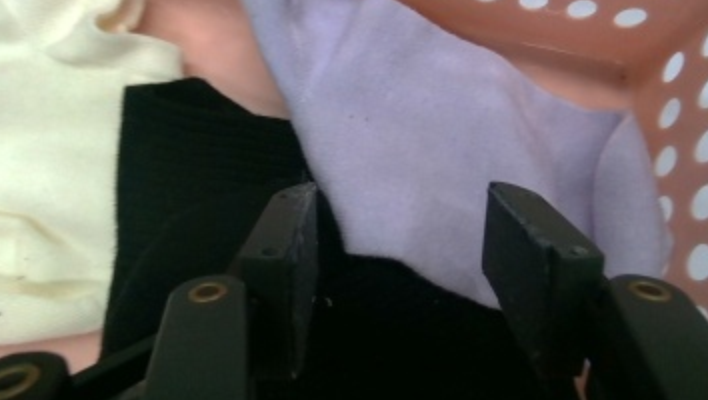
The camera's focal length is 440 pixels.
**camera to the lilac cloth at <445, 147> distance pls**
5.0 inches.

**camera to the black cloth at <193, 185> distance pls**
4.8 inches.

**camera to the basket wall at <705, 107> distance pls**
4.3 inches.

**camera to point <195, 23> distance pls**
6.3 inches.

**camera to point <213, 113> distance pls**
5.0 inches.

